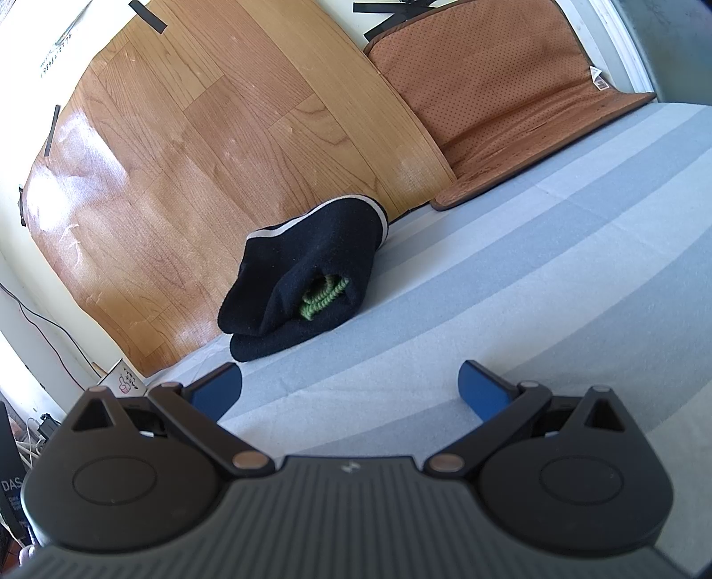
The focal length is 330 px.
Camera-to-spot at 633,218 range (millimetres)? Number only. 163
Where along the depth axis is the spot at 595,398, counting from the camera (millimetres)? Number only. 75
The spot at 228,252 — depth (millimetres)? Number only. 432
